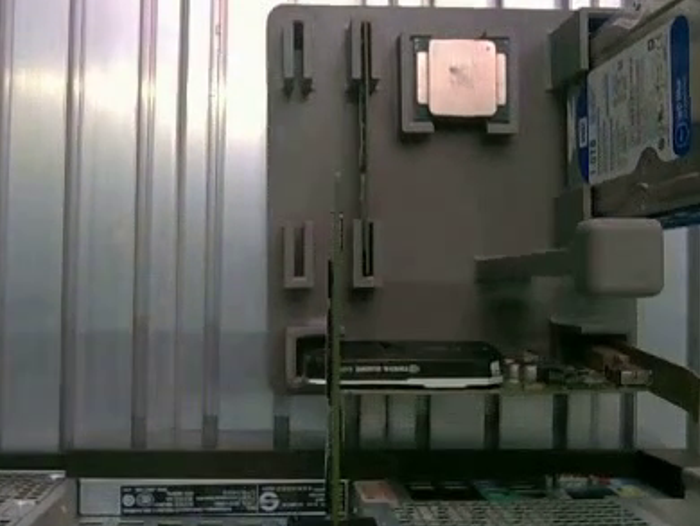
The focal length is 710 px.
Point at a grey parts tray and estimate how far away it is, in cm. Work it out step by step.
Position in the image: (458, 189)
Edges: (270, 197), (553, 197)
Apparent size = 553 - 270 = 283 px
True size ≈ 16.0 cm
Distance = focal length × true size / apparent size = 710 × 16.0 / 283 = 40.1 cm
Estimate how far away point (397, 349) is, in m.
0.344
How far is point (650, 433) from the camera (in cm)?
40.6
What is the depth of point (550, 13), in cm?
40.4
